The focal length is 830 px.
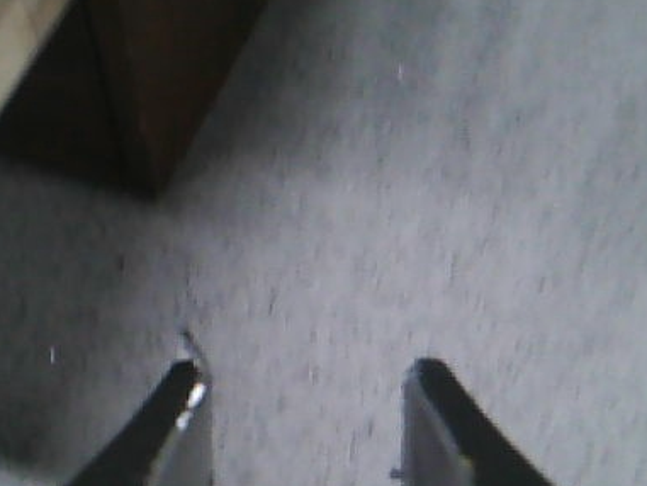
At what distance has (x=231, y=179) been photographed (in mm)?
355

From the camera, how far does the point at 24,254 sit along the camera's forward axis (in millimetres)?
332

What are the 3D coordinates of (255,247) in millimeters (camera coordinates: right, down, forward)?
(-28, 2, 338)

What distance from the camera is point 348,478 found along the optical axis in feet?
0.96

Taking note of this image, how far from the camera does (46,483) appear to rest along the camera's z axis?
0.29 meters

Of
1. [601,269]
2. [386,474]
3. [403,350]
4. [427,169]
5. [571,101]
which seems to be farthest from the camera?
[571,101]

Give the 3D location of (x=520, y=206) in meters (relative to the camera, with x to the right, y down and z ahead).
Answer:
(0.084, -0.016, 0.355)

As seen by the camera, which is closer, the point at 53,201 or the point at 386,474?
the point at 386,474

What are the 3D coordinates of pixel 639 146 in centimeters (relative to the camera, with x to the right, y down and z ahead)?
(14.2, -4.3, 37.4)

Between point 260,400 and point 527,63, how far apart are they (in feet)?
0.69

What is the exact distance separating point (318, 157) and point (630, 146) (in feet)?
0.46

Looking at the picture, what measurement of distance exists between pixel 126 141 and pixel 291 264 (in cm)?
8.1

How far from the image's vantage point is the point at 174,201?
13.67 inches

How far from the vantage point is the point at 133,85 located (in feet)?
0.93

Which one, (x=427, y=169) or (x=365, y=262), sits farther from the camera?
(x=427, y=169)

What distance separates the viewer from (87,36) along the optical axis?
0.877ft

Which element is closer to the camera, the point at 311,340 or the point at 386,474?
the point at 386,474

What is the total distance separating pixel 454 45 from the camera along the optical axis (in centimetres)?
40.3

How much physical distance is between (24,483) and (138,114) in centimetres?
13.2

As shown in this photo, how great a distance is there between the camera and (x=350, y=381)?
311 mm

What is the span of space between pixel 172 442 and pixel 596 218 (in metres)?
0.29

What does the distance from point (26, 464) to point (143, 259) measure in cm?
8.6

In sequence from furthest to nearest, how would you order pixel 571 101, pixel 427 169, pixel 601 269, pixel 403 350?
pixel 571 101 > pixel 427 169 > pixel 601 269 > pixel 403 350
